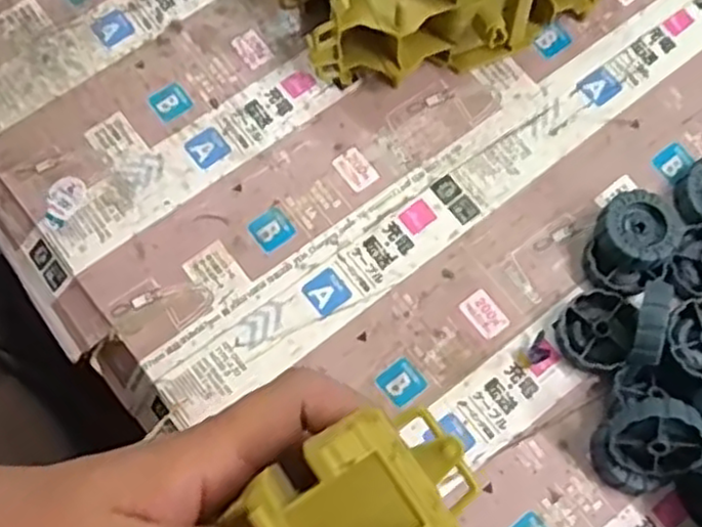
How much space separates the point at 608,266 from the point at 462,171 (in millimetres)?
90

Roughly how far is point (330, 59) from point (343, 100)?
2.8 centimetres

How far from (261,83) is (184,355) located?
0.160 m

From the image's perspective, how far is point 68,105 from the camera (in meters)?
0.410

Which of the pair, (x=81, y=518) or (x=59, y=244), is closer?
(x=81, y=518)

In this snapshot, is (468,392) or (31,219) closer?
(468,392)

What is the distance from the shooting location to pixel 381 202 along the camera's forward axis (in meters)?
0.385

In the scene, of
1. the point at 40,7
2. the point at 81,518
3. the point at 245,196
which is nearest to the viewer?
the point at 81,518

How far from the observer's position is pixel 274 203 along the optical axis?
38.5cm

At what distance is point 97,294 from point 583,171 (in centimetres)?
26.2

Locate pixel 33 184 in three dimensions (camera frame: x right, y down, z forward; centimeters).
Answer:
(-17.0, -4.1, 39.2)

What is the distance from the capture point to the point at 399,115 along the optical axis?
0.405m

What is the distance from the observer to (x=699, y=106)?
1.349 feet

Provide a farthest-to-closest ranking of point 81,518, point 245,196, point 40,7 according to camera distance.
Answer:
point 40,7, point 245,196, point 81,518

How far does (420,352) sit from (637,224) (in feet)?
0.410

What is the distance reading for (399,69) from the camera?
39.4cm

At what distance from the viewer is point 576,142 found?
1.314 ft

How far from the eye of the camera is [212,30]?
42.7cm

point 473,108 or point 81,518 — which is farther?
point 473,108

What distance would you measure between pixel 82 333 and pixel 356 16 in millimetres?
208

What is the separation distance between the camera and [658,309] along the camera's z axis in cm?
33.2

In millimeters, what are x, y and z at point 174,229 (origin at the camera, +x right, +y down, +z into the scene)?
(-92, -17, 378)

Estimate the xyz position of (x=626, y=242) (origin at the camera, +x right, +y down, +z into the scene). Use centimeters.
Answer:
(13.4, -0.9, 35.7)
